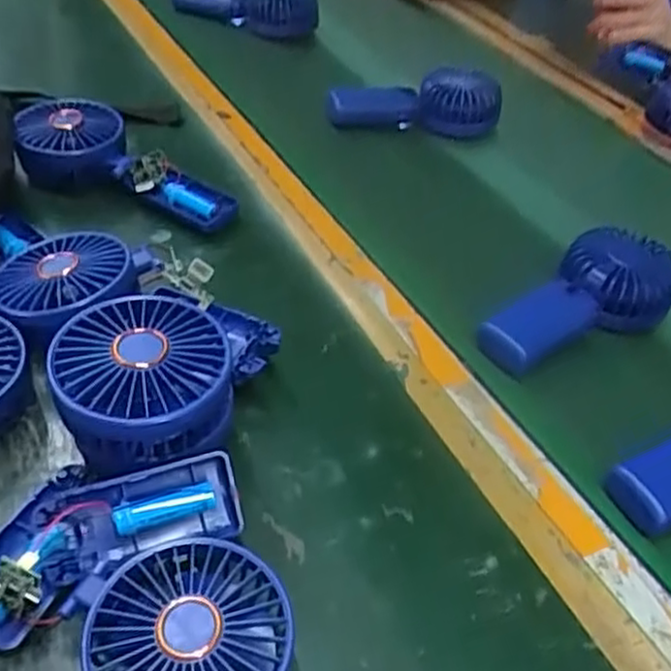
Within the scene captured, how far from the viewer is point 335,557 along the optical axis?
1.249ft

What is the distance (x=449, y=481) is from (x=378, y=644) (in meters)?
0.108

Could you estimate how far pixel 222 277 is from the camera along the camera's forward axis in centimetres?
53.9

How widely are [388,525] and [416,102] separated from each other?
497 mm

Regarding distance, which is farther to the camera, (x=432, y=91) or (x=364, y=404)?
(x=432, y=91)

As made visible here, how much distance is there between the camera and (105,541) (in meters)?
0.349

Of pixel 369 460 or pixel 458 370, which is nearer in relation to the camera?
pixel 369 460

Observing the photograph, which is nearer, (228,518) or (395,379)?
(228,518)

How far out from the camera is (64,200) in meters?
0.589

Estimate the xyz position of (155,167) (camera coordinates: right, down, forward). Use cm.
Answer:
(-14.7, -13.7, 58.3)

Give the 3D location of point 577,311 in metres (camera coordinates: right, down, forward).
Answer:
(0.179, -0.018, 0.529)

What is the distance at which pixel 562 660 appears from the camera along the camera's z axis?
1.152 feet

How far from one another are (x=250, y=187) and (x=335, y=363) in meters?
0.217

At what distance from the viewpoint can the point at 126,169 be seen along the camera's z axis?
23.14 inches

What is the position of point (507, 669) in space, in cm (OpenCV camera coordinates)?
(8.3, 16.2, 34.6)

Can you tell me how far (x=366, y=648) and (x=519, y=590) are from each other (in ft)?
0.291

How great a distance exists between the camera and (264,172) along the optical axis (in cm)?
63.9

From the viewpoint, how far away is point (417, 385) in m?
0.472

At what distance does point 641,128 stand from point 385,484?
63.5cm

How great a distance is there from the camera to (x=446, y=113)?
73.9cm

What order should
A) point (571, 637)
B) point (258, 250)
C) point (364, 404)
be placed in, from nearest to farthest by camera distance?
point (571, 637) < point (364, 404) < point (258, 250)

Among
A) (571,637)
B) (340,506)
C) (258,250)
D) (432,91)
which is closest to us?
(571,637)

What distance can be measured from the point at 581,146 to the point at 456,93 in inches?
7.10
